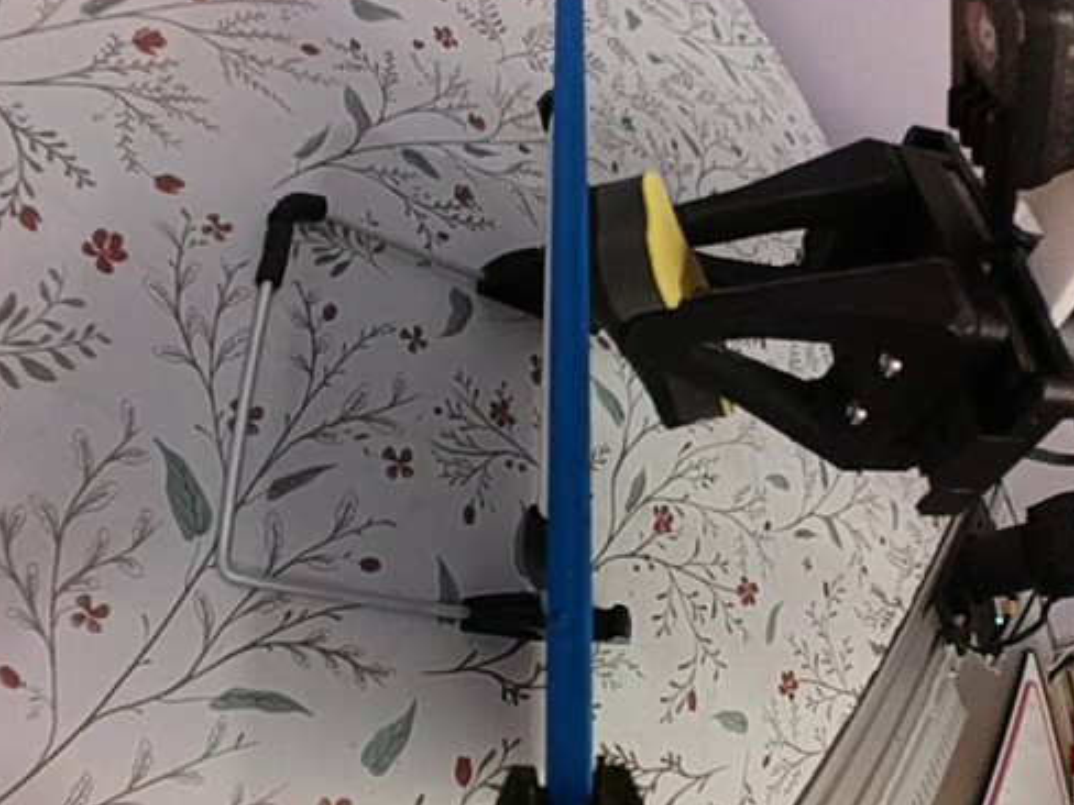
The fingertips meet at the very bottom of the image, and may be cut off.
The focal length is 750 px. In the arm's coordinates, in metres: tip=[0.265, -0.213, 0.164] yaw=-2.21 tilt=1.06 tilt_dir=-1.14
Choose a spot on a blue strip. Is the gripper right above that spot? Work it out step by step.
Blue strip: at (568, 313)
Spot straight below the gripper: (232, 739)
Error right in the picture: about -0.010 m (measured parallel to the ground, though from here the point appears right of the landing spot)
Error up in the picture: about 0.066 m
Picture right, in the arm's axes = (cos(yaw), sin(yaw)) = (cos(-2.21), sin(-2.21)) = (-0.597, -0.803)
Picture up, in the arm's axes = (-sin(yaw), cos(yaw)) = (0.803, -0.597)
Move = error right * picture right + error up * picture up = -0.010 * (-0.597, -0.803) + 0.066 * (0.803, -0.597) = (0.059, -0.031) m
Goal = tip + move = (0.265, -0.213) + (0.059, -0.031) = (0.324, -0.244) m
Length of the move = sqrt(0.059^2 + (-0.031)^2) = 0.067 m
Lined up (within 0.02 m)? 0.067 >= 0.02, so no
